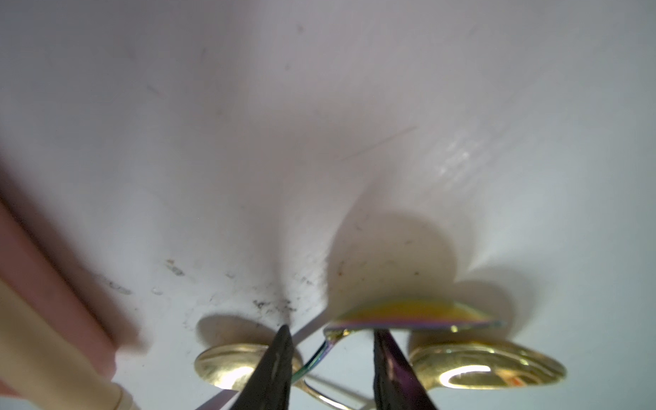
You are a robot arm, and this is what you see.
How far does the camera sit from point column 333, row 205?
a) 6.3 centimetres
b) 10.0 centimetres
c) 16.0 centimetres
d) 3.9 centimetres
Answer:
a) 6.3 centimetres
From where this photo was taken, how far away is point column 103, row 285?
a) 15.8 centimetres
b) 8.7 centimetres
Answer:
b) 8.7 centimetres
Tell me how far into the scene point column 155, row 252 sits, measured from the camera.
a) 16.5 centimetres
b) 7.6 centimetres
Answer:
b) 7.6 centimetres
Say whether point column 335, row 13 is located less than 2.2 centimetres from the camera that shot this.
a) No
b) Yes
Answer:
a) No
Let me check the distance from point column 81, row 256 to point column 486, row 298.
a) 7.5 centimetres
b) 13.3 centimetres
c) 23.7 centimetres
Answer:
b) 13.3 centimetres
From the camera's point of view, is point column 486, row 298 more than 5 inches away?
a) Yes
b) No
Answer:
b) No
